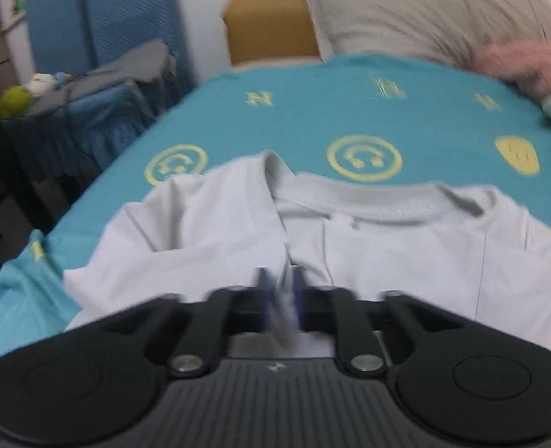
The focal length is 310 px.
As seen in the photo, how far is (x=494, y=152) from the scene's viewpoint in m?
0.28

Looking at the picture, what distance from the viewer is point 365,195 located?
0.634ft

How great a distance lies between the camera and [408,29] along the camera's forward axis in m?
0.48

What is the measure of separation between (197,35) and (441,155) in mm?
888

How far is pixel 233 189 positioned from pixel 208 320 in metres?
0.14

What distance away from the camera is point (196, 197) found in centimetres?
20.5

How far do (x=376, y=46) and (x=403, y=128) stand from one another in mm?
289

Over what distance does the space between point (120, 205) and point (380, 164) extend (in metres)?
0.26

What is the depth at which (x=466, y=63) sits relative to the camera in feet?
1.62

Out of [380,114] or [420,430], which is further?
[380,114]

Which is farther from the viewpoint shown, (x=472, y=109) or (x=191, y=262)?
(x=472, y=109)

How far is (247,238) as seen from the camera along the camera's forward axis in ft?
0.53

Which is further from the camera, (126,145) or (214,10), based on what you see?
(214,10)

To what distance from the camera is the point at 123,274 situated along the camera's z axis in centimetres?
14.1

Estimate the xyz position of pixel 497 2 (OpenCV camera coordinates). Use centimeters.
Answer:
(49.9, -47.9, 41.0)

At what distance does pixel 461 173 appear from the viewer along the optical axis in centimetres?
25.7

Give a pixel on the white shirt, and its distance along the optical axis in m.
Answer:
(397, 247), 0.154 m

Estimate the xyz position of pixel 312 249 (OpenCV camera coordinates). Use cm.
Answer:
(1.8, 1.3, 15.4)
